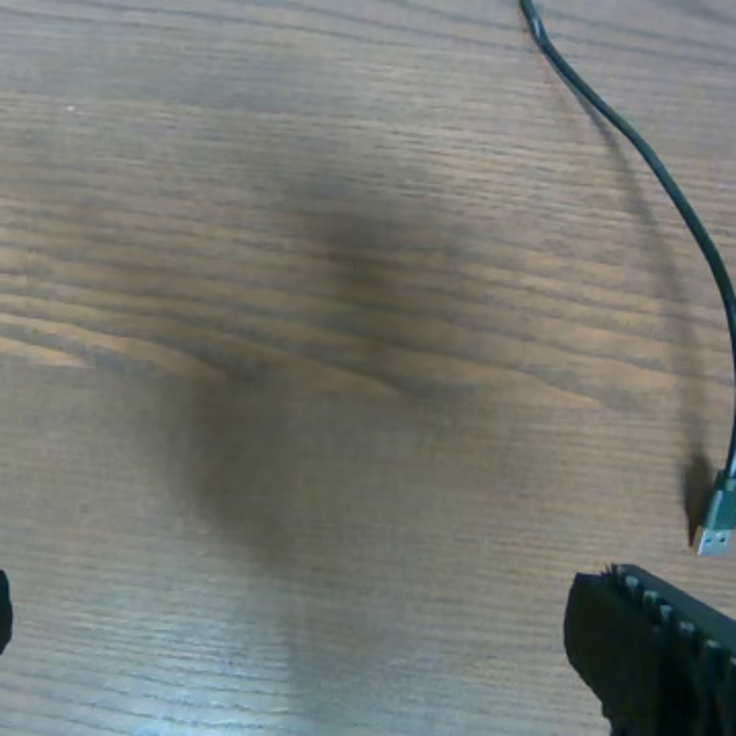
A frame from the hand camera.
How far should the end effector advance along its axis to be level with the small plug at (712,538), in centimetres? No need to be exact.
approximately 14 centimetres

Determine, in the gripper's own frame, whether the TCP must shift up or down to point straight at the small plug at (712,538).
down

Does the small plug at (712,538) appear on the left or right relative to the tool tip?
right

